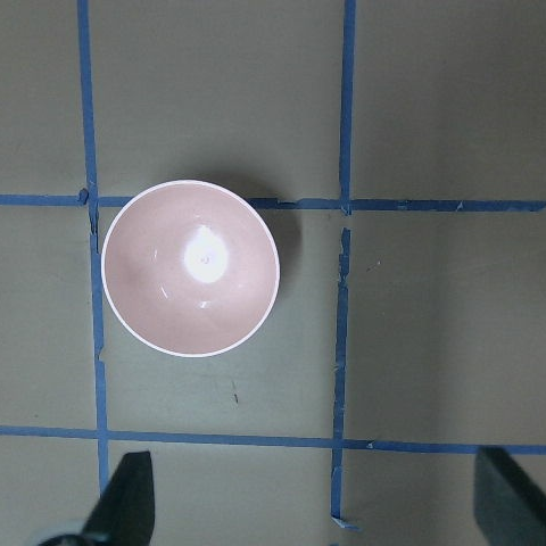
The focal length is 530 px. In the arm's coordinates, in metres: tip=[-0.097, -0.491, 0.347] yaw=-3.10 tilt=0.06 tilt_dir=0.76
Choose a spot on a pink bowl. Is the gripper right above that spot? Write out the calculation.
Pink bowl: pixel (191, 267)
Going straight down, the gripper lands at: (299, 281)
Gap right in the image ~ -0.102 m
Gap up in the image ~ 0.015 m
Image right, in the arm's axes = (cos(yaw), sin(yaw)) = (cos(-3.10), sin(-3.10)) = (-0.999, -0.042)
Image up, in the arm's axes = (-sin(yaw), cos(yaw)) = (0.042, -0.999)
Move = gap right * image right + gap up * image up = -0.102 * (-0.999, -0.042) + 0.015 * (0.042, -0.999) = (0.103, -0.011) m
Target = tip + move = (-0.097, -0.491) + (0.103, -0.011) = (0.006, -0.502) m
Length of the move = sqrt(0.103**2 + (-0.011)**2) = 0.104 m
Lined up (within 0.02 m)? 0.104 >= 0.02, so no
